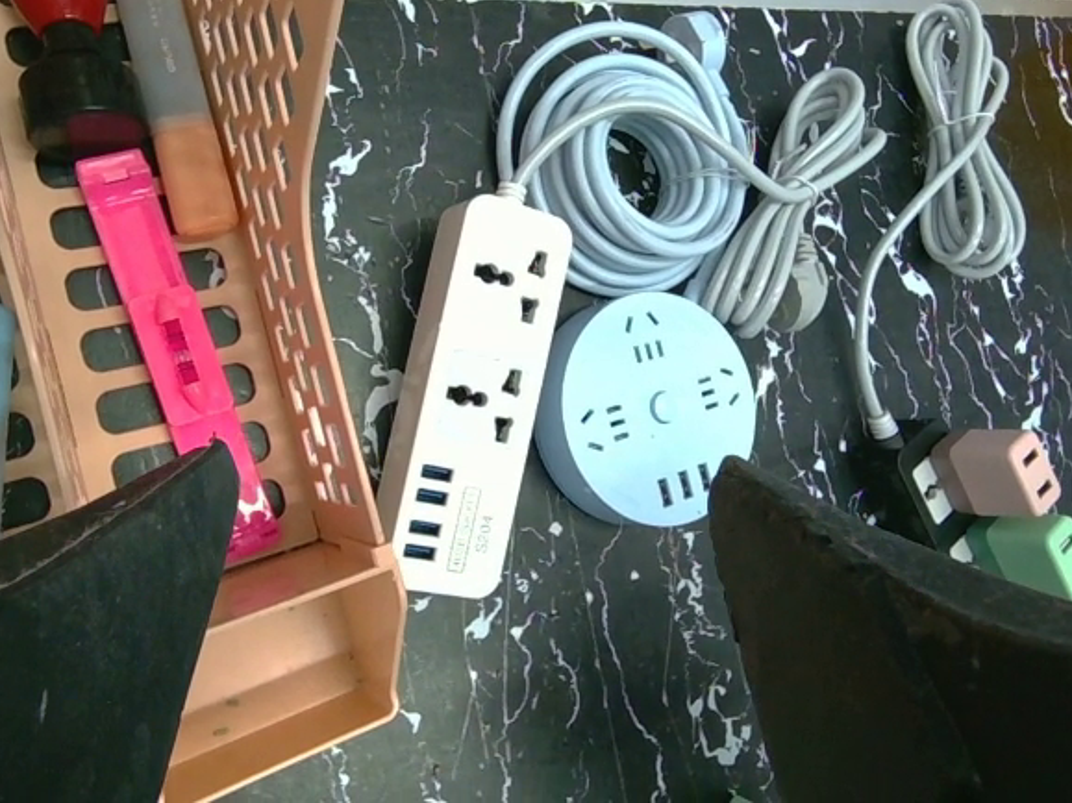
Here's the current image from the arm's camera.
Prompt: Would a person facing the camera see the green plug to the left of the round pale blue power hub? Answer in JSON.
Response: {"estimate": "yes"}

Prompt: Would a leftward swipe starting at the white power strip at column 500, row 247, as seen by the camera, head toward the green plug? Answer in JSON.
Response: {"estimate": "no"}

Prompt: With y measured upward from the image's bottom edge, which of the round pale blue power hub or the green plug comes first when sorting by y ascending? Answer in JSON.
Response: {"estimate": "the green plug"}

